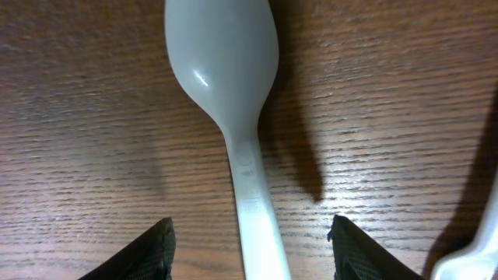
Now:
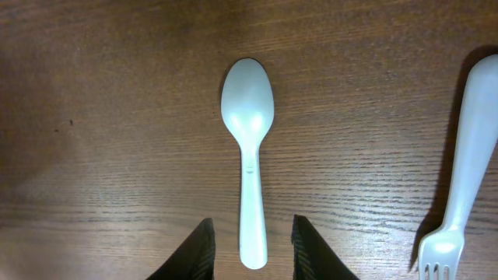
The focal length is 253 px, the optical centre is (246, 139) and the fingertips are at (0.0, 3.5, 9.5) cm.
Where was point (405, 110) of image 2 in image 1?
[430, 57]
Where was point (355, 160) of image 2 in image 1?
[341, 151]
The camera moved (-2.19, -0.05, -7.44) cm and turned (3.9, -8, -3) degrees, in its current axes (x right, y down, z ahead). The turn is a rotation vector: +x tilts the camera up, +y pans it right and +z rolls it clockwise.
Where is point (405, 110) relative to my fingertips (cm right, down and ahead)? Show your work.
Same point in image 1: (430, 57)
Lens distortion: small
Without the rotation = (430, 57) rotated by (-3.9, 8, 3) degrees = (490, 78)
Shift in x = 490 - 405 = 85 px
Pixels from centre = 490 - 246 = 244 px
Depth = (focal length * move right - pixels from centre * move ahead) / shift = (253 * (-2.19) - 244 * (-7.44)) / 85 = (-554.07 - (-1815.36)) / 85 = 1261.29 / 85 = 14.8 cm
Right of the camera = (x - centre x) * depth / focal length = (405 - 246) * 14.8 / 253 = 9.3 cm
Down from the camera = (y - centre y) * depth / focal length = (110 - 139) * 14.8 / 253 = -1.7 cm
From the fingertips = (right, down, depth) - fingertips = (9.3, -1.7, 14.8) - (0.0, 3.5, 9.5) = (9.3, -5.2, 5.3) cm
Would closing now pinch that exact spot? no
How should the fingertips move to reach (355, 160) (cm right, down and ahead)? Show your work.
Same point in image 1: (341, 151)
Lens distortion: small
Without the rotation = (341, 151) rotated by (-3.9, 8, 3) degrees = (383, 176)
Shift in x = 383 - 355 = 28 px
Pixels from centre = 383 - 246 = 137 px
Depth = (focal length * move right - pixels from centre * move ahead) / shift = (253 * (-2.19) - 137 * (-7.44)) / 28 = (-554.07 - (-1019.28)) / 28 = 465.21 / 28 = 16.6 cm
Right of the camera = (x - centre x) * depth / focal length = (355 - 246) * 16.6 / 253 = 7.2 cm
Down from the camera = (y - centre y) * depth / focal length = (160 - 139) * 16.6 / 253 = 1.4 cm
From the fingertips = (right, down, depth) - fingertips = (7.2, 1.4, 16.6) - (0.0, 3.5, 9.5) = (7.2, -2.1, 7.1) cm
Would closing now pinch that exact spot? no
